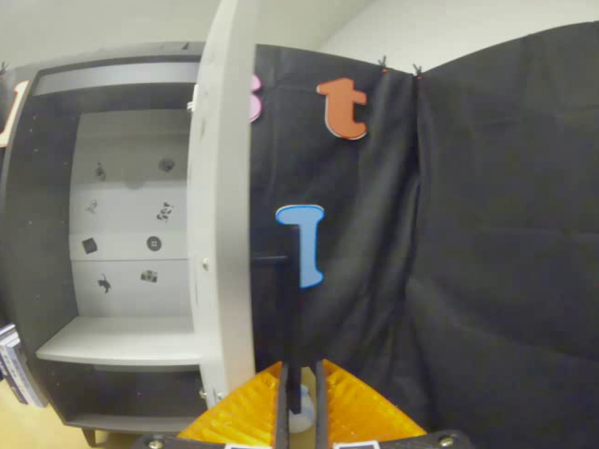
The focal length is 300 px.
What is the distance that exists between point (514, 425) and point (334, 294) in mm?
819

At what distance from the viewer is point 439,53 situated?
0.98 meters

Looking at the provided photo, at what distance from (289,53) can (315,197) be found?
0.66 m

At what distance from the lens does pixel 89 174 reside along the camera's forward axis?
638mm

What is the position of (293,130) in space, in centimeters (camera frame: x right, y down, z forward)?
(-2.3, -36.3, 97.2)

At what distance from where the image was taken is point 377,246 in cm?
104.2

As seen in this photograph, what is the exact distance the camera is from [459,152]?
2.946 ft

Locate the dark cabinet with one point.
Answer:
(26, 207)

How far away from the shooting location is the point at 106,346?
443mm

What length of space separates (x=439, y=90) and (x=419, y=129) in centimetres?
20.5

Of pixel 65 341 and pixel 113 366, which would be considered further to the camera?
pixel 113 366

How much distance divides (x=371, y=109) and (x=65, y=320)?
4.059 ft

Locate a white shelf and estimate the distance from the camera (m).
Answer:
(123,341), 0.477 m

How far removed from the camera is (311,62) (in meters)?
0.98

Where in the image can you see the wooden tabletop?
(21, 447)

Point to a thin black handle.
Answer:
[292,308]

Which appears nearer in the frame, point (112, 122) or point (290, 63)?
point (112, 122)

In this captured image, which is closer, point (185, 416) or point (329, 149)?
point (185, 416)

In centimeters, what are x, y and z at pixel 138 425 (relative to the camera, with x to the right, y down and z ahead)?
(-32.9, 45.1, 40.9)

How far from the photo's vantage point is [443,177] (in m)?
0.96

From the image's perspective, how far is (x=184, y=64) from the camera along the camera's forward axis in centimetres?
47.5
